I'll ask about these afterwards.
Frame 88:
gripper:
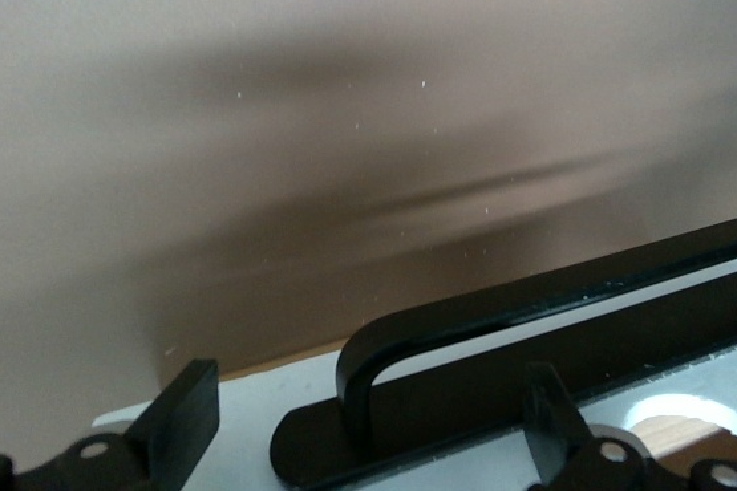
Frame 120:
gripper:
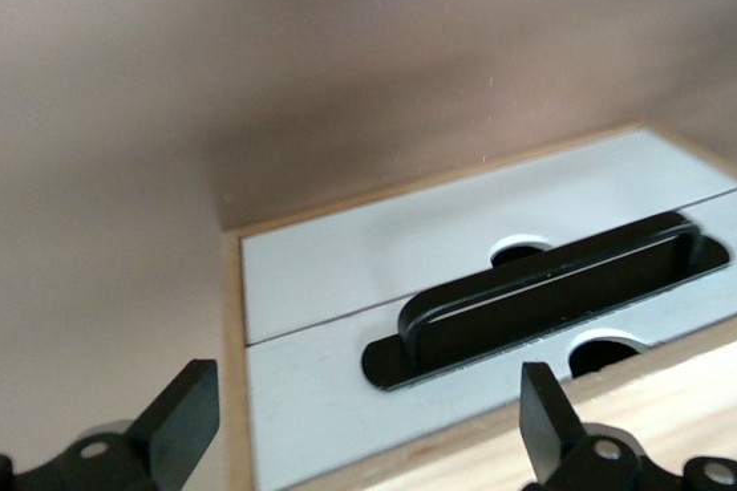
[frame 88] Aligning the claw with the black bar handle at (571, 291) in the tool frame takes 6.7 centimetres to the right and 2.3 centimetres up.
